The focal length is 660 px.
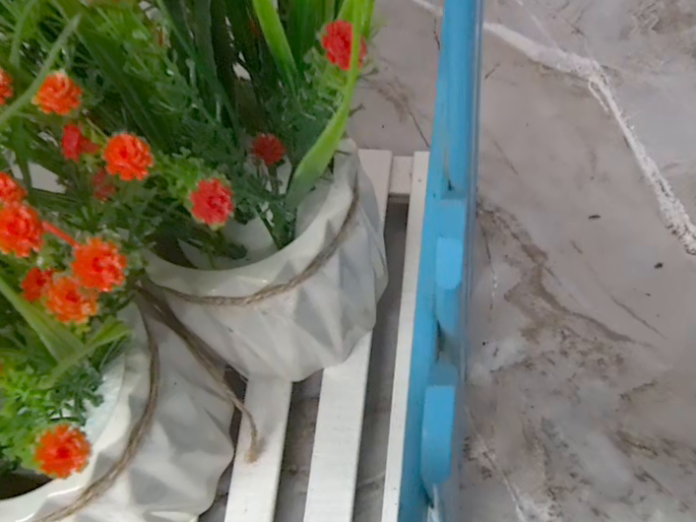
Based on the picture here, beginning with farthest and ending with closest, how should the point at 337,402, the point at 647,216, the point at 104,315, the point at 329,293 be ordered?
the point at 647,216, the point at 337,402, the point at 329,293, the point at 104,315

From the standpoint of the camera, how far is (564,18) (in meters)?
0.376

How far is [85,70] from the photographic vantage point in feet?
0.567

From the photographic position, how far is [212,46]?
0.574 feet

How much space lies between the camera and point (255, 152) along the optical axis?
0.633ft

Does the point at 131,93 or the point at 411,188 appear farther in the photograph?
the point at 411,188

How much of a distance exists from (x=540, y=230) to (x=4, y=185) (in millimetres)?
235

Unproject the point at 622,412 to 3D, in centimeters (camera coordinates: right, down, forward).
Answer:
(12.1, 6.2, 27.3)

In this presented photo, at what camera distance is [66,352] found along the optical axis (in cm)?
15.4

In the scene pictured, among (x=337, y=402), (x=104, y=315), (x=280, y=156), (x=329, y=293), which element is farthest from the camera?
(x=337, y=402)

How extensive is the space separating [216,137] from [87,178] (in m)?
0.032

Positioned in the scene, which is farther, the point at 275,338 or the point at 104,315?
the point at 275,338

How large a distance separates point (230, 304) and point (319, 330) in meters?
0.041

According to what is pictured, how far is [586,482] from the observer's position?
263 mm

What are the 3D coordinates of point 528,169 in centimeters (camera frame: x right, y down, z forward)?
(9.3, -4.2, 33.6)

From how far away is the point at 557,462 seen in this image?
26.9cm

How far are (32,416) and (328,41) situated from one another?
104 mm

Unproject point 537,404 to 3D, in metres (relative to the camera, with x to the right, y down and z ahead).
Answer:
(0.085, 0.060, 0.282)

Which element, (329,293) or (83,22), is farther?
(329,293)

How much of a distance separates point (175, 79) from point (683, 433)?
0.768 ft

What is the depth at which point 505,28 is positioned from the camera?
378mm

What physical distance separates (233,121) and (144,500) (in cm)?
12.3

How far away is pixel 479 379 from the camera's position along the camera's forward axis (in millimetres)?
291
